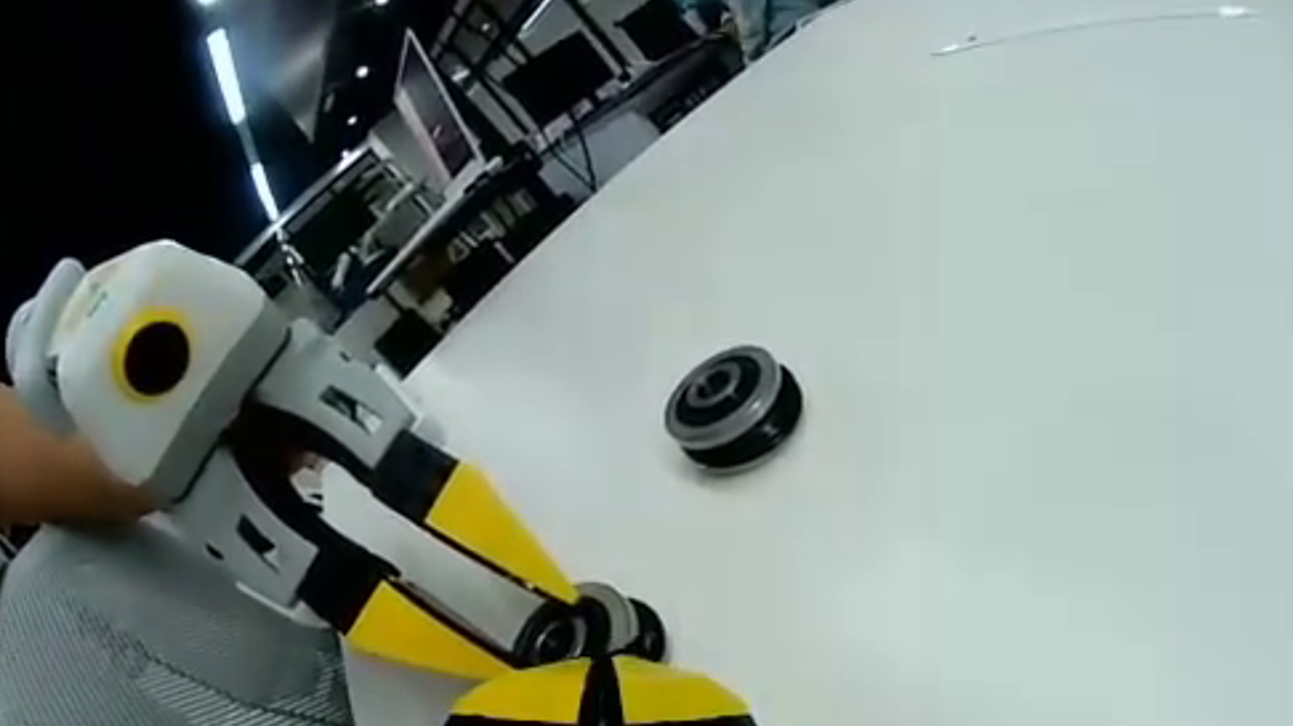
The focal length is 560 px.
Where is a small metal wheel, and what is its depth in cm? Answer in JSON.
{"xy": [732, 408], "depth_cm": 16.6}
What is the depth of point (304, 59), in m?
0.697
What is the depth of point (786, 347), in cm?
20.1
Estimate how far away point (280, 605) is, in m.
0.139
